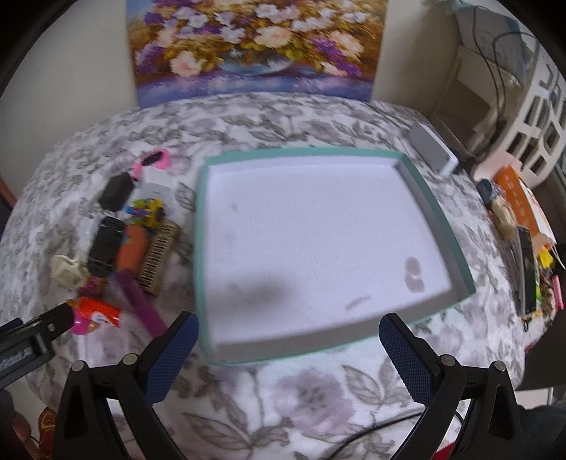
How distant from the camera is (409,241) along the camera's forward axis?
0.772 ft

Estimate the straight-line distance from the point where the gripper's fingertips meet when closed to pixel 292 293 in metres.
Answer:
0.071

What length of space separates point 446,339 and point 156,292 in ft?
1.037

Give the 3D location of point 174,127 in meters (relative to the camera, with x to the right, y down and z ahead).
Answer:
(-0.213, -0.231, 0.326)

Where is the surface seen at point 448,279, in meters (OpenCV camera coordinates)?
(0.202, 0.037, 0.215)

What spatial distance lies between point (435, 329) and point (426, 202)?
0.170 meters

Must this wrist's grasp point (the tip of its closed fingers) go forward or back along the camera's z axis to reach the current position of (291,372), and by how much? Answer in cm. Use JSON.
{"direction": "forward", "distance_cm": 3.9}

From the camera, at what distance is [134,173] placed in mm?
255

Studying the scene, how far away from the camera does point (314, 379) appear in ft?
0.542

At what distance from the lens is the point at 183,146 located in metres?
0.295

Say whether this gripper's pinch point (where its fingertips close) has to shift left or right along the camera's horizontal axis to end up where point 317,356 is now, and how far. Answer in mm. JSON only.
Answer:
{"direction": "right", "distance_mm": 26}

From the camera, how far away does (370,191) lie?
268 mm

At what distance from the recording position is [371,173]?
0.285 m

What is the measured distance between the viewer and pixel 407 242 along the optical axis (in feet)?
0.770

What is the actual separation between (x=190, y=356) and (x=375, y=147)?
0.394m

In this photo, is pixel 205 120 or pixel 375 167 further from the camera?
pixel 205 120

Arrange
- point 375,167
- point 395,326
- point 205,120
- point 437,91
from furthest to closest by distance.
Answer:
point 437,91
point 205,120
point 375,167
point 395,326

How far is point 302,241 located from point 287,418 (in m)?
0.174

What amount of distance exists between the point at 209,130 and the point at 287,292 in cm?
29.9

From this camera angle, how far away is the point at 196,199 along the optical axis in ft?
0.813

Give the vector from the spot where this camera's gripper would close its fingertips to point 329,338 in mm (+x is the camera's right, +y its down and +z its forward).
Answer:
(38, 44, 53)

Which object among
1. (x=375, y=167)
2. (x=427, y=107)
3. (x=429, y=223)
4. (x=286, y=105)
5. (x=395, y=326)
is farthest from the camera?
(x=427, y=107)

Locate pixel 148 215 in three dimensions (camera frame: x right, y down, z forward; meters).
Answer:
(-0.150, -0.036, 0.200)

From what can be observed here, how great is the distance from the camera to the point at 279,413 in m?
0.149

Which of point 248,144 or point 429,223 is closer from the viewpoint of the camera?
point 429,223

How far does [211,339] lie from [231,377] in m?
0.039

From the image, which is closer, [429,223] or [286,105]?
[429,223]
